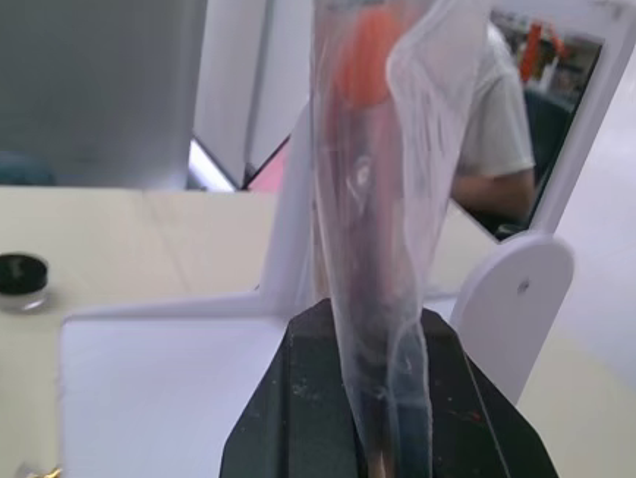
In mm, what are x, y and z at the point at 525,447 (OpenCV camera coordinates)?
(23, 23, 63)

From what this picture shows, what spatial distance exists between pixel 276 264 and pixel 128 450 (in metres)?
0.13

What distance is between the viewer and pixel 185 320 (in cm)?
31.0

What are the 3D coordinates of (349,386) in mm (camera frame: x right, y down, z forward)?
(4, 18, 69)

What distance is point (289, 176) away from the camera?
0.971 ft

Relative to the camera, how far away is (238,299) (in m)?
0.32

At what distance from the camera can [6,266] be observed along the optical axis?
1.553ft

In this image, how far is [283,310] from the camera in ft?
1.09

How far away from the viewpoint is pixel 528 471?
0.201 feet

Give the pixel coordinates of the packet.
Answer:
(387, 195)

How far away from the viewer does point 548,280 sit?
17.0 cm

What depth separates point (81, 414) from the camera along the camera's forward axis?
0.23 metres
